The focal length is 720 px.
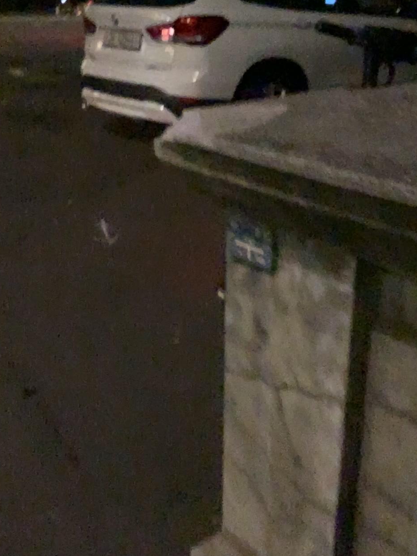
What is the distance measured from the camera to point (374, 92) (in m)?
1.28

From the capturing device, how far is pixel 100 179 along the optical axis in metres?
4.96

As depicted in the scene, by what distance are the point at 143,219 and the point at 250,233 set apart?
303 cm

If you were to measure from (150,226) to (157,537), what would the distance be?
96.8 inches

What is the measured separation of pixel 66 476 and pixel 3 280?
155cm

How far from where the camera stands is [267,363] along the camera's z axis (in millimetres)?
1273

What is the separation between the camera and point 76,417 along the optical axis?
231 centimetres

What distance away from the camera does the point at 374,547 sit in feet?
4.07

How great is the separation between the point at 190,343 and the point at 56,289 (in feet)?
2.65

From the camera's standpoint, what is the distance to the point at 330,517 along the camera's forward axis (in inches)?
49.1

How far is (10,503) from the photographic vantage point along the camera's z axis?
1.94 metres

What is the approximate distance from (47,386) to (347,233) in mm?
1712

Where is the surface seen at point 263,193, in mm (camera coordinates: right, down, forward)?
(83, -127, 1064)

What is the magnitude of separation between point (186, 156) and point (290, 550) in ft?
2.44

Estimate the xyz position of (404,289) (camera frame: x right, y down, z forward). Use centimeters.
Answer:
(29, 2, 104)

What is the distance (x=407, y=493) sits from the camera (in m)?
1.15

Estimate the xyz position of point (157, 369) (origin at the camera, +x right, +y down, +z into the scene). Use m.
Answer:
(-0.18, 0.32, 2.58)

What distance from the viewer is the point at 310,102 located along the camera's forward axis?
1175mm
